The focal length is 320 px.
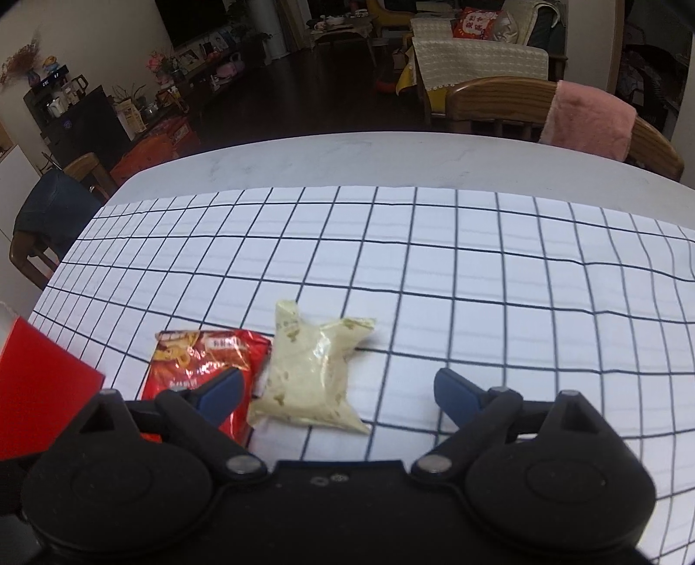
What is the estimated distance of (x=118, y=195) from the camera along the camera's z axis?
451 millimetres

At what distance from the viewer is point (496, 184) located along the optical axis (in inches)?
11.06

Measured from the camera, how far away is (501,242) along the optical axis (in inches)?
9.49

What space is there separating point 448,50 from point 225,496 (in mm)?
1774

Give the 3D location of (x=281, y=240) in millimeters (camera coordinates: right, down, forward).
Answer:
(-54, -51, 289)

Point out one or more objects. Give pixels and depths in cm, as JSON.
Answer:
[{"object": "checked tablecloth", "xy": [435, 270], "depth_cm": 23.9}, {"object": "pale bag", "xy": [311, 374], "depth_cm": 16.7}]

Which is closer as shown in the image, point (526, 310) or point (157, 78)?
point (526, 310)

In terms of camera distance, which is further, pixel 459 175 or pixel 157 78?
pixel 157 78

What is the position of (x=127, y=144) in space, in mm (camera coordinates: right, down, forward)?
(-1540, -1100, 1772)

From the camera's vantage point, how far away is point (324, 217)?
0.29 m

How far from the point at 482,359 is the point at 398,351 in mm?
56

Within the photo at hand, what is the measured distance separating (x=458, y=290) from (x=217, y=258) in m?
0.22

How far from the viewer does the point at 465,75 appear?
1.27 meters

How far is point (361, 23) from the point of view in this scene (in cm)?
231.5

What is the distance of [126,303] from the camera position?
0.950 feet

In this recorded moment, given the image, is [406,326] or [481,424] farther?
[406,326]

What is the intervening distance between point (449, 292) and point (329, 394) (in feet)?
0.39

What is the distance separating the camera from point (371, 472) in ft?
0.18
